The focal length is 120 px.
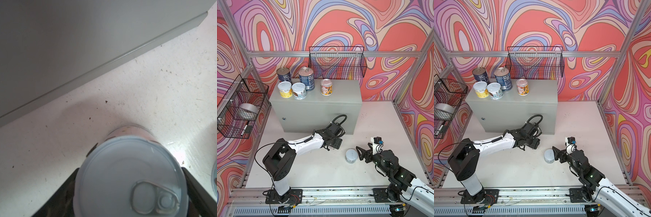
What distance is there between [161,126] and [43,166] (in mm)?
148

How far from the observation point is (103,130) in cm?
15.0

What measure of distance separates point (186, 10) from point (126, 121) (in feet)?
0.39

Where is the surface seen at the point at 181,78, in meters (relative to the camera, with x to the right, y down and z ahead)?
(0.090, -0.035, 0.136)

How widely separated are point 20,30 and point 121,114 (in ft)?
0.36

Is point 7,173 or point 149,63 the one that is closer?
point 149,63

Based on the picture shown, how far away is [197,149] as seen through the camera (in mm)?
132

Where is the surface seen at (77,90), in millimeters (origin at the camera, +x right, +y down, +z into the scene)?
(-36, -20, 155)

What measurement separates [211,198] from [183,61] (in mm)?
133

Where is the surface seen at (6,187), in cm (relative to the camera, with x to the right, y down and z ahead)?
(-11.7, 8.6, 16.7)

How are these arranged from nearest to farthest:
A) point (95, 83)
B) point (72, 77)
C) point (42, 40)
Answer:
1. point (42, 40)
2. point (72, 77)
3. point (95, 83)

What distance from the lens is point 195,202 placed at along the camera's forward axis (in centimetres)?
6.1

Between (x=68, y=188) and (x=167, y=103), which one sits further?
(x=167, y=103)

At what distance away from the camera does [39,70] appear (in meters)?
0.10

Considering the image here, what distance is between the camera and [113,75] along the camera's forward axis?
149 millimetres

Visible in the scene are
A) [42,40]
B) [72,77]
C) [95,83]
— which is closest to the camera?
[42,40]

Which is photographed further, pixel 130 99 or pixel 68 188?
pixel 130 99

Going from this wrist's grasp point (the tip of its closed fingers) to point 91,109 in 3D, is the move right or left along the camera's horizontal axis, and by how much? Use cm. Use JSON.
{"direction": "left", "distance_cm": 3.5}

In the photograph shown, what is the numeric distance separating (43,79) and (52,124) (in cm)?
6.4

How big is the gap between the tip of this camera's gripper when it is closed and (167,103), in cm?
9.0

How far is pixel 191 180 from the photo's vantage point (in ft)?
0.23

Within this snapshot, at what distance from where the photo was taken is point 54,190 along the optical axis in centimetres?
15.8

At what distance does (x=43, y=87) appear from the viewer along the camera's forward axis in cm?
12.4

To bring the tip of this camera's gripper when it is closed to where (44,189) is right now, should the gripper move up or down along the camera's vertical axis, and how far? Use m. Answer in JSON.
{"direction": "down", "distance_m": 0.039}

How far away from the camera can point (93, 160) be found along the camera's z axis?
0.08 m

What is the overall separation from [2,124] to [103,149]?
0.14m

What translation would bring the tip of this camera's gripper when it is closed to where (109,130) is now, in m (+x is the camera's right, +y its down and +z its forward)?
(-0.014, -0.024, 0.055)
